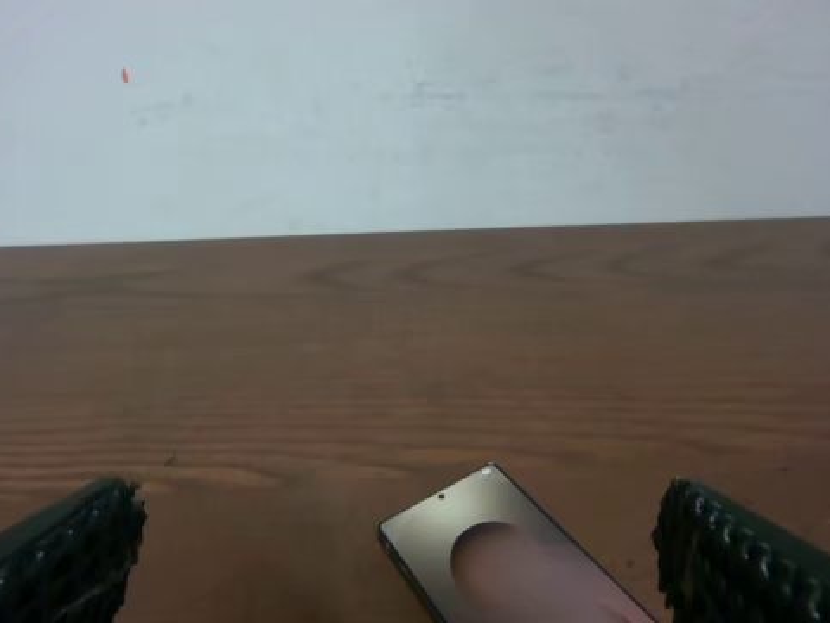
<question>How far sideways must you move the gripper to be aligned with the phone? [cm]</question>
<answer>Right: 4.2 centimeters</answer>
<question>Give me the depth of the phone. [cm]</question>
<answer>25.8 centimeters</answer>
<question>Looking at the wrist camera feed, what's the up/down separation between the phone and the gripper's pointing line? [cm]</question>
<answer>Down: 14.6 centimeters</answer>
